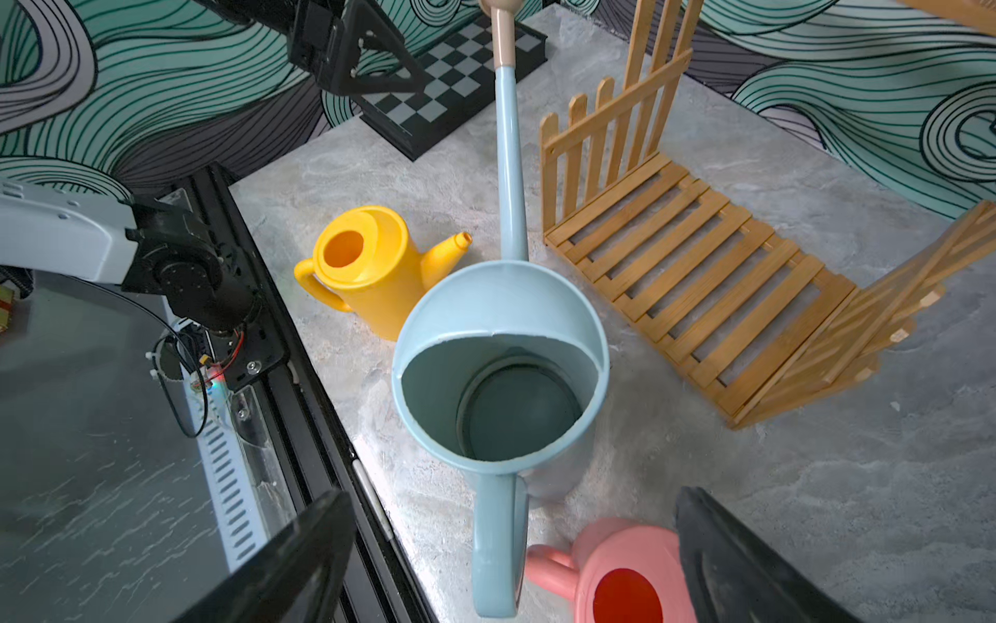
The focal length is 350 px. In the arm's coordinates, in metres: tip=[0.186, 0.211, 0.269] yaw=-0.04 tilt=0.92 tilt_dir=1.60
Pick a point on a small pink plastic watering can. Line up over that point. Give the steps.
Small pink plastic watering can: at (620, 576)
Where the gripper would land: (522, 499)
Error right in the image ≈ 0.055 m
Error up in the image ≈ -0.039 m
Image right, in the arm's axes = (cos(yaw), sin(yaw)) = (cos(-0.04), sin(-0.04)) = (0.999, -0.040)
Image up, in the arm's axes = (-sin(yaw), cos(yaw)) = (0.040, 0.999)
Move = error right × image right + error up × image up = 0.055 × (0.999, -0.040) + (-0.039) × (0.040, 0.999) = (0.053, -0.041) m
New position = tip + move = (0.186, 0.211) + (0.053, -0.041) = (0.239, 0.170) m
Length of the move = √(0.053² + (-0.041)²) = 0.067 m
Lined up before the move (within 0.02 m)? 0.067 ≥ 0.02, so no
